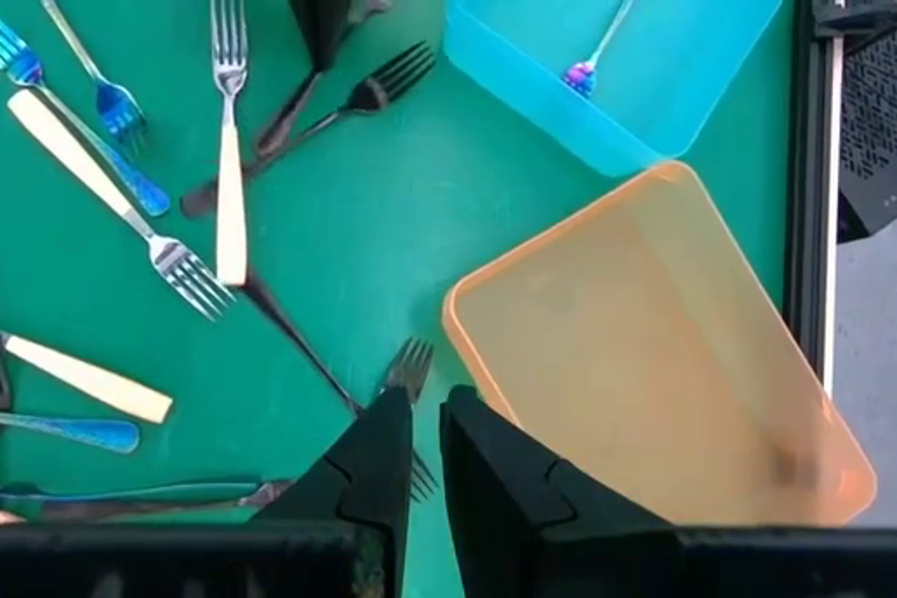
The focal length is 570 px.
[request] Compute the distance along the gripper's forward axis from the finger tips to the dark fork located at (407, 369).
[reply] 268 mm
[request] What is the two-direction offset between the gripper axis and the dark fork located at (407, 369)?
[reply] 18 mm right / 122 mm down
